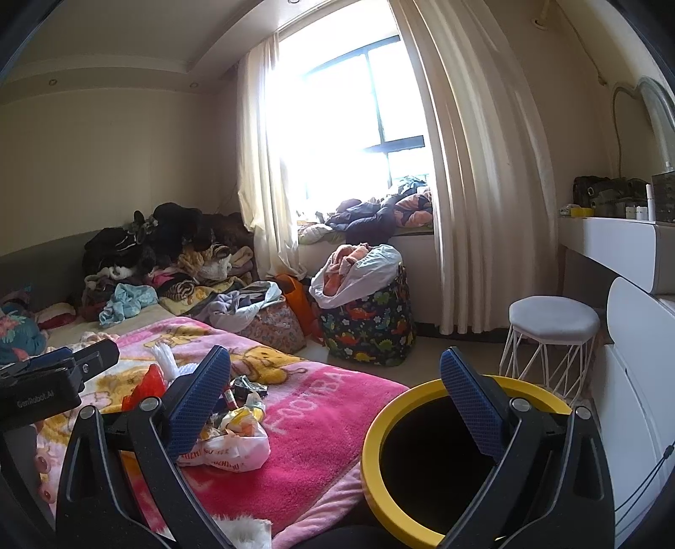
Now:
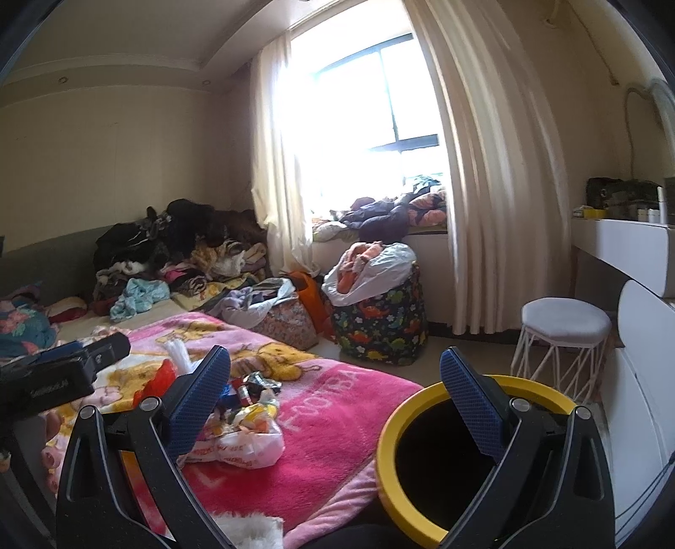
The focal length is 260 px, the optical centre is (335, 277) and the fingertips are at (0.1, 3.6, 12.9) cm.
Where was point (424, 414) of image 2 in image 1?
[409, 415]
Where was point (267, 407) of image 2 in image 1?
[253, 411]
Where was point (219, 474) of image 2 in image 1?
[207, 477]
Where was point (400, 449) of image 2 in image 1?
[385, 450]
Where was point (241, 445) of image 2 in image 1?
[227, 449]
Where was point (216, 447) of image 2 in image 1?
[203, 450]
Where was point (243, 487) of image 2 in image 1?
[230, 490]
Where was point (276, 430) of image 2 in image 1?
[261, 433]
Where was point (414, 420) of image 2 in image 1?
[399, 421]
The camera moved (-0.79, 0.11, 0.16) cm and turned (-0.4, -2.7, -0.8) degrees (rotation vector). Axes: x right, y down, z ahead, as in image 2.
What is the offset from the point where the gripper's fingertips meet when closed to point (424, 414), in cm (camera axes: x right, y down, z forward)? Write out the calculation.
Same point in image 1: (409, 415)
Lens distortion: too large to triangulate
Depth by eye ≈ 28.8 cm
Right of the camera ≈ 11.5 cm
Down from the camera ≈ 17.8 cm
From the fingertips = (right, down, depth) - fingertips = (11.5, 17.8, 28.8) - (0.1, 3.6, 12.9) = (11.4, 14.2, 15.9) cm
Between the fingers? no
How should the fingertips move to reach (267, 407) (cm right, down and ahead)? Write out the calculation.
Same point in image 1: (253, 411)
Lens distortion: too large to triangulate
Depth by eye ≈ 32.0 cm
Right of the camera ≈ -9.5 cm
Down from the camera ≈ 18.1 cm
From the fingertips = (right, down, depth) - fingertips = (-9.5, 18.1, 32.0) - (0.1, 3.6, 12.9) = (-9.6, 14.5, 19.1) cm
Between the fingers? no
